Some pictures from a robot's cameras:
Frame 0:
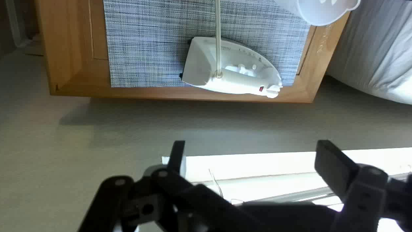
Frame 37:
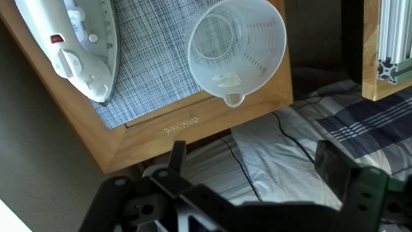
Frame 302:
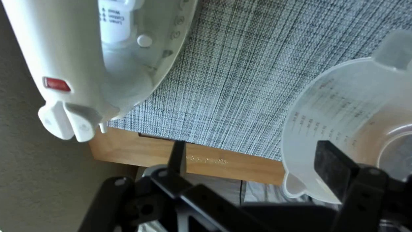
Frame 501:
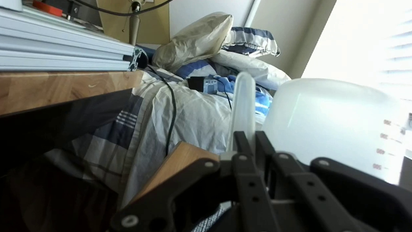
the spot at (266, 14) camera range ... 223 centimetres
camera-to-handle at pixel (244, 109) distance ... 18 centimetres
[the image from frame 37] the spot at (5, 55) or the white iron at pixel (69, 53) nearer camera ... The white iron at pixel (69, 53)
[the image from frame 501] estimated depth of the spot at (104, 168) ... 68 centimetres
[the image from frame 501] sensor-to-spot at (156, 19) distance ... 115 centimetres
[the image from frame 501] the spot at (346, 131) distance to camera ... 19 centimetres
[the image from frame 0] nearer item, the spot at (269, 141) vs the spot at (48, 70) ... The spot at (48, 70)
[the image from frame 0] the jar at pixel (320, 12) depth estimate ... 46 centimetres
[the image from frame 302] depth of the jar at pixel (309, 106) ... 27 centimetres
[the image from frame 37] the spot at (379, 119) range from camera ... 72 centimetres
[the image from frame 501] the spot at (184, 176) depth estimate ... 11 centimetres
